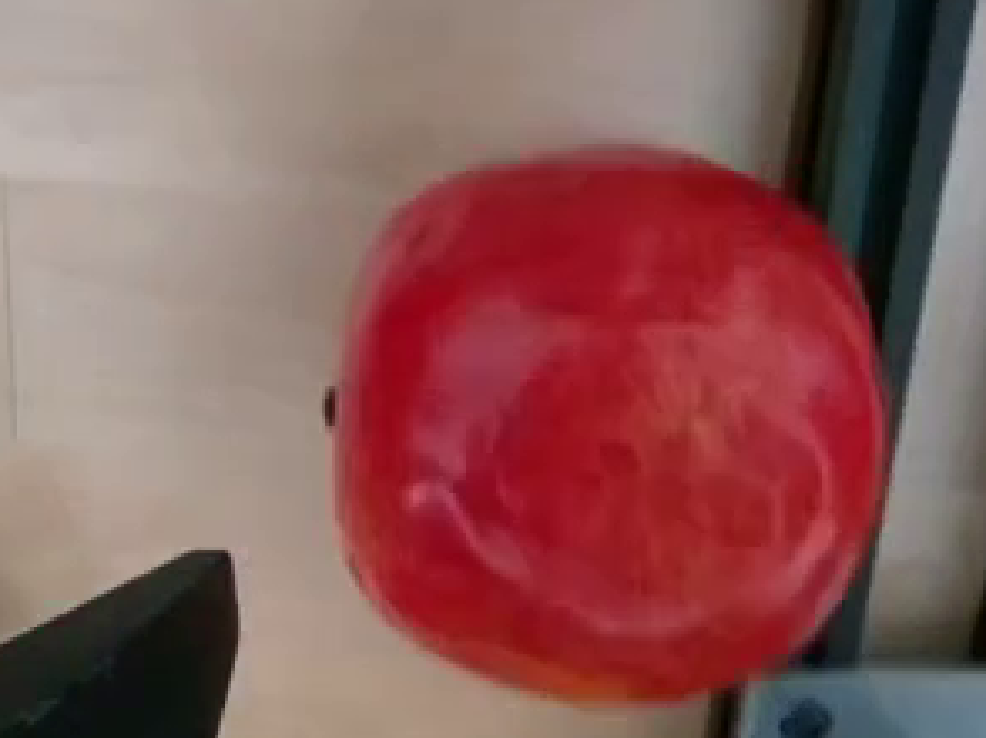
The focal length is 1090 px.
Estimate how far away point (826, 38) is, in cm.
18.1
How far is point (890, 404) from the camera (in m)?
0.193
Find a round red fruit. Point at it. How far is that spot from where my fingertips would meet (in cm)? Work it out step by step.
Where the fingertips would meet: at (629, 591), depth ≈ 10.9 cm
Round red fruit: at (612, 427), depth ≈ 12.2 cm
Forward = object depth − fingertip depth = 12.2 − 10.9 = 1.3 cm
Right of the fingertips ≈ -0.1 cm
Down from the fingertips ≈ -1.6 cm
Straight-line distance = √(forward² + right² + down²) = √(1.3² + (-0.1)² + (-1.6)²) = 2.1 cm
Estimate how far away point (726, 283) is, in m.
0.124
